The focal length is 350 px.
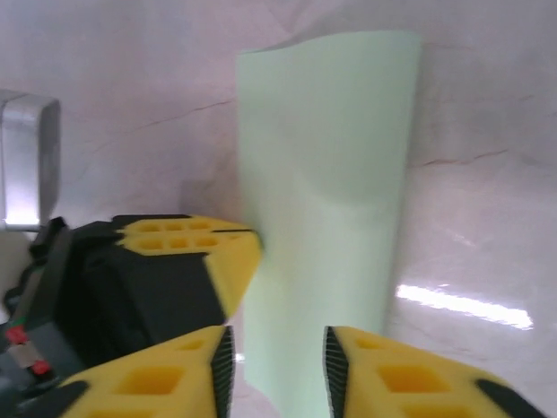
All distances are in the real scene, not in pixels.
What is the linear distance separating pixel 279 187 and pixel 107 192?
0.133m

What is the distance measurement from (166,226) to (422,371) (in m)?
0.133

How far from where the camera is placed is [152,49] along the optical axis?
18.4 centimetres

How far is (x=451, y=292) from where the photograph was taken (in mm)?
145

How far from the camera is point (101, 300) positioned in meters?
0.137

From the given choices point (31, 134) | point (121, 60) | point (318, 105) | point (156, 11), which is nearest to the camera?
point (31, 134)

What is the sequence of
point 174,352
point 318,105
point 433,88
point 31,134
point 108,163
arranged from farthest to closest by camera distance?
point 108,163 → point 318,105 → point 433,88 → point 31,134 → point 174,352

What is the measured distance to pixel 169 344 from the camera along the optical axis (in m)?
0.077

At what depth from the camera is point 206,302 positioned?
5.97 inches

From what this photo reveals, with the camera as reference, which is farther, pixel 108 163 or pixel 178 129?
pixel 108 163

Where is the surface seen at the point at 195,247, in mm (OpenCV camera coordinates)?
(-36, 16, 152)

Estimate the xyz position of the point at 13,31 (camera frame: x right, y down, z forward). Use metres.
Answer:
(-0.181, -0.121, 0.237)

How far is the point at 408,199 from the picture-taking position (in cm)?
14.3

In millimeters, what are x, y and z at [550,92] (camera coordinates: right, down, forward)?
(87, -37, 113)

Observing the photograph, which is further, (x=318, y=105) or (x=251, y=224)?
(x=251, y=224)

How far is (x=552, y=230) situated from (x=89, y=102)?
0.811 ft

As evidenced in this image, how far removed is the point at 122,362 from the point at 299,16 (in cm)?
13.8

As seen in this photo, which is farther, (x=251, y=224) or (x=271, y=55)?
(x=251, y=224)

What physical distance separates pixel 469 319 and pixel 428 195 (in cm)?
5.4

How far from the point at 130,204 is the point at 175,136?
0.064 meters

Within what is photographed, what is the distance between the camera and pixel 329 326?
88mm

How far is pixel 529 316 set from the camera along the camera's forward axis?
0.438 feet

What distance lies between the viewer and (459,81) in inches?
4.87
